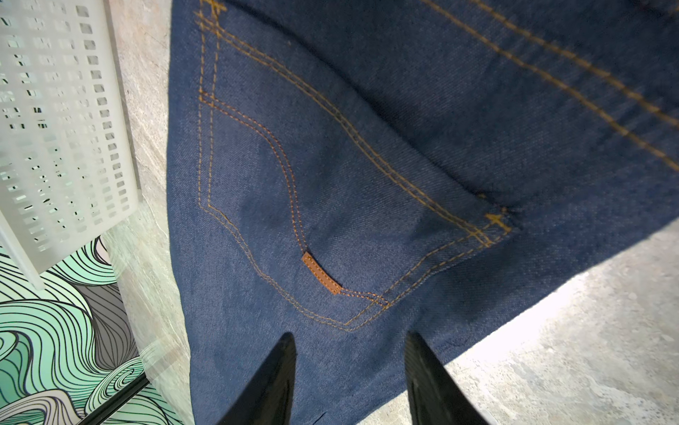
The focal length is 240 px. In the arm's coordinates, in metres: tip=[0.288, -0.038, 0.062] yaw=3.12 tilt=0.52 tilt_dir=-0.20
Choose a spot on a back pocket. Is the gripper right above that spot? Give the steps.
Back pocket: at (293, 202)
Going straight down, the gripper lands at: (385, 281)
Error right in the picture ≈ -0.057 m
Error up in the picture ≈ 0.035 m
Picture right, in the arm's axes = (cos(yaw), sin(yaw)) = (cos(3.12), sin(3.12)) = (-1.000, 0.022)
Picture up, in the arm's axes = (-sin(yaw), cos(yaw)) = (-0.022, -1.000)
Move = error right × picture right + error up × picture up = -0.057 × (-1.000, 0.022) + 0.035 × (-0.022, -1.000) = (0.056, -0.036) m
Target = tip + move = (0.288, -0.038) + (0.056, -0.036) = (0.344, -0.074) m
Distance to move = √(0.056² + (-0.036)²) = 0.067 m
Lined up (within 0.02 m)? 0.067 ≥ 0.02, so no
